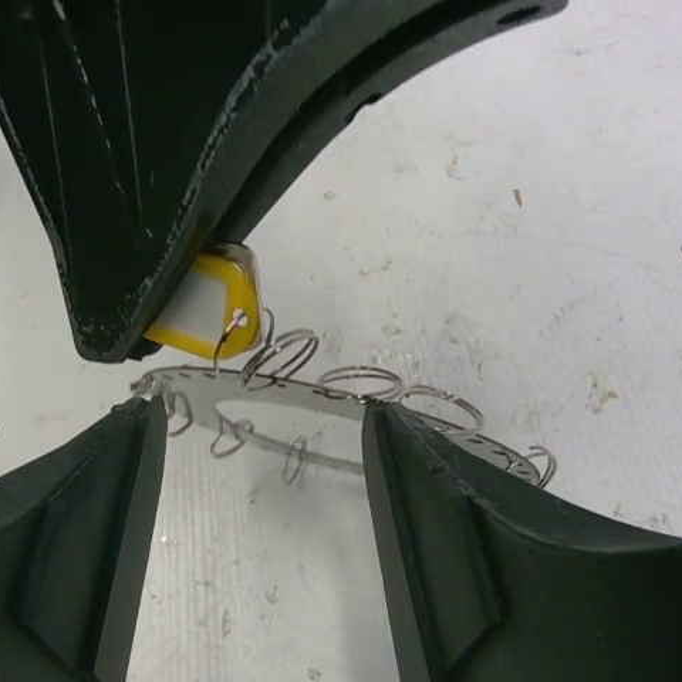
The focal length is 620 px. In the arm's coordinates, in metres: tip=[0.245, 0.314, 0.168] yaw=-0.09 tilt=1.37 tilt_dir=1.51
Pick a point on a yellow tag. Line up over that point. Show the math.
Yellow tag: pixel (218, 299)
Going straight down, the gripper lands at: (321, 539)
Offset right in the image ≈ -0.004 m
Offset up in the image ≈ 0.014 m
Image right, in the arm's axes = (cos(yaw), sin(yaw)) = (cos(-0.09), sin(-0.09)) = (0.996, -0.090)
Image up, in the arm's axes = (-sin(yaw), cos(yaw)) = (0.090, 0.996)
Move = offset right × image right + offset up × image up = -0.004 × (0.996, -0.090) + 0.014 × (0.090, 0.996) = (-0.003, 0.014) m
Goal = tip + move = (0.245, 0.314) + (-0.003, 0.014) = (0.242, 0.328) m
Distance to move = √((-0.003)² + 0.014²) = 0.014 m
Lined up to begin with (within 0.02 m)? 0.014 < 0.02, so yes
